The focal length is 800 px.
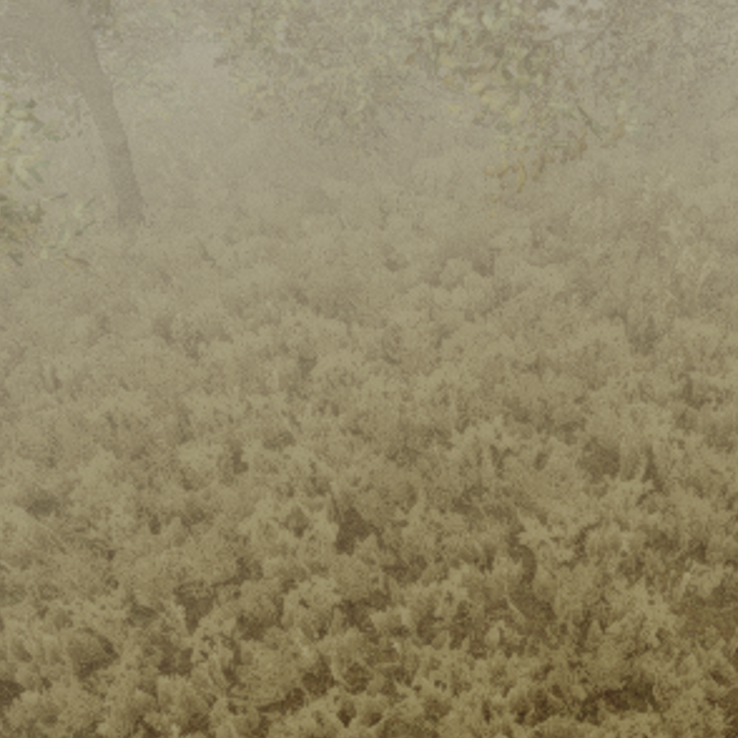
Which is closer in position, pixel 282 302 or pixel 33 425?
pixel 33 425

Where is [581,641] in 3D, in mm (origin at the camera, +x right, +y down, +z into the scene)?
(1665, 2139, 5961)

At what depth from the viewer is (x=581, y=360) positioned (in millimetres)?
8577

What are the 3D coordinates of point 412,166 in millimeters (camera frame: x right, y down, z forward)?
(666, -2806, 12056)

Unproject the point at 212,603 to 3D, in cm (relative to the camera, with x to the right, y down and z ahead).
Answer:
(-136, 206, 685)

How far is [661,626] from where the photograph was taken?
549cm

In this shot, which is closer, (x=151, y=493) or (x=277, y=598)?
(x=277, y=598)

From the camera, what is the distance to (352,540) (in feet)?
23.6

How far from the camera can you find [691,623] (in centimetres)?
593

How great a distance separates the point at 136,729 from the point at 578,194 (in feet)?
26.6

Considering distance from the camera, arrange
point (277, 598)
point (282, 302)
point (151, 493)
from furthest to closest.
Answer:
1. point (282, 302)
2. point (151, 493)
3. point (277, 598)

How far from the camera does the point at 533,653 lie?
594cm

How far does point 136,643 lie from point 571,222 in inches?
276

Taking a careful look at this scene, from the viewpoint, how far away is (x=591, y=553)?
251 inches

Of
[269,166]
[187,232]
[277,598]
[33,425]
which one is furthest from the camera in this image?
[269,166]

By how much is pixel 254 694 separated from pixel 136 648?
0.99 m

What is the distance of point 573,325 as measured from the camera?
8.63 metres

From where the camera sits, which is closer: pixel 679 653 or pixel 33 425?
pixel 679 653

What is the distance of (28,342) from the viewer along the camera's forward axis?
32.6 feet

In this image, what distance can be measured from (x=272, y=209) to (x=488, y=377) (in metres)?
4.79

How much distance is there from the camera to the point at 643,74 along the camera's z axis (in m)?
12.5

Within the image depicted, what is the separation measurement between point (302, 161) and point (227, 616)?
851cm

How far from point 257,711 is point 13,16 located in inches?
390
